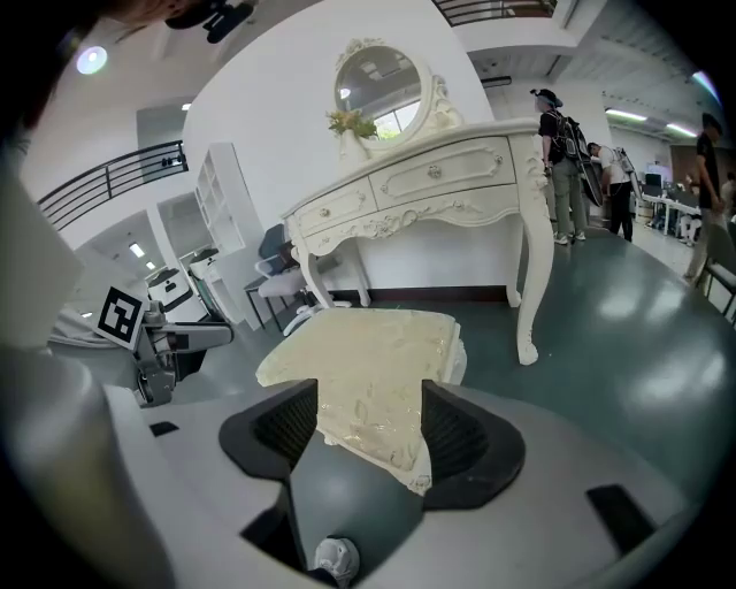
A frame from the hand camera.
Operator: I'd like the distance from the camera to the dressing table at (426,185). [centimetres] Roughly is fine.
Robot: Approx. 41 cm.
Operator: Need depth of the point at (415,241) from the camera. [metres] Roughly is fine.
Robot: Approx. 0.92 m.
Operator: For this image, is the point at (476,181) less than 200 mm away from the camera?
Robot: Nope.
